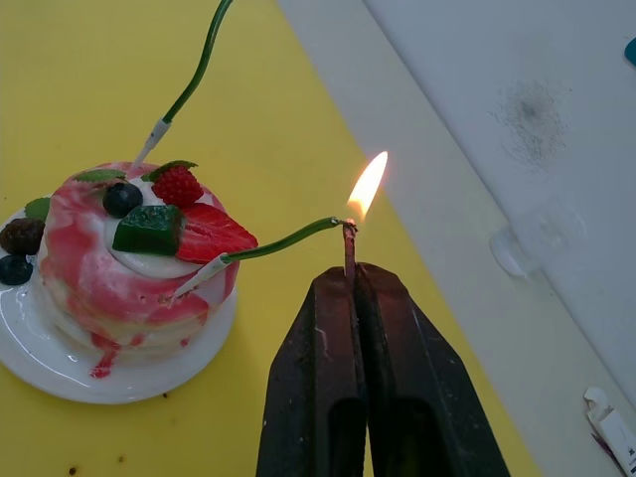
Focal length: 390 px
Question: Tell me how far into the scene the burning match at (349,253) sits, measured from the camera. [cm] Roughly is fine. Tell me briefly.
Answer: About 10cm.

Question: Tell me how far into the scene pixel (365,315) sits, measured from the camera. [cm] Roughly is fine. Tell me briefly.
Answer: About 8cm.

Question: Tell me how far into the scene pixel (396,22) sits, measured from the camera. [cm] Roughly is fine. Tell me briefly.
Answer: About 65cm.

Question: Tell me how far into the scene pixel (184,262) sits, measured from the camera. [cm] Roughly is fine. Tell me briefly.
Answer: About 16cm.

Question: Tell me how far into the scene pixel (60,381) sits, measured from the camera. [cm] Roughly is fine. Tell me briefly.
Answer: About 16cm.

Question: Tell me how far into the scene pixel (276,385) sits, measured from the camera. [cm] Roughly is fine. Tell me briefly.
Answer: About 6cm.

